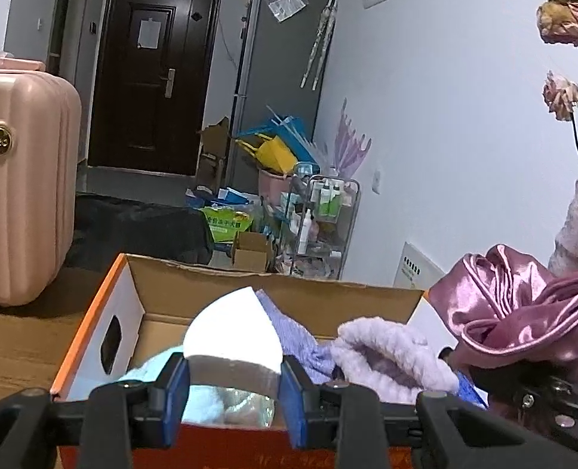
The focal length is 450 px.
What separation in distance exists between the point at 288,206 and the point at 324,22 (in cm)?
137.5

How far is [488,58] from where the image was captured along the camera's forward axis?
115.7cm

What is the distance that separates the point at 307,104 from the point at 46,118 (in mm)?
2749

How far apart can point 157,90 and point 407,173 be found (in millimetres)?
3513

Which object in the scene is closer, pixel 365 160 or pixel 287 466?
pixel 287 466

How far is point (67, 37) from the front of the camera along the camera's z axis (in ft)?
10.968

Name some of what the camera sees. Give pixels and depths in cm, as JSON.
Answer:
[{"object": "orange box", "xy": [95, 327], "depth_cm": 29.5}]

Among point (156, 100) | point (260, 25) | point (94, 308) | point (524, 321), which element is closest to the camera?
point (524, 321)

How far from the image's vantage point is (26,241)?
1.188 feet

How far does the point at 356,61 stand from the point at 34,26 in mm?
2112

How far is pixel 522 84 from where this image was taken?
3.314 ft

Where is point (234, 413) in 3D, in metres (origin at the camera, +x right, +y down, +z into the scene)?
(-0.032, 0.111, 0.259)

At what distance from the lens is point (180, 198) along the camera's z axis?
387.7 centimetres

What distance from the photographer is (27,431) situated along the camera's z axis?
2.70 inches

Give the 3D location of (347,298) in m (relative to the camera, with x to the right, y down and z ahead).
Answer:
(0.063, 0.067, 0.468)

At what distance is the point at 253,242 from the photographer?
2345 mm

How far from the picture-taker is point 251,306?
16.9 cm

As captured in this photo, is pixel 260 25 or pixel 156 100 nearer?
pixel 260 25
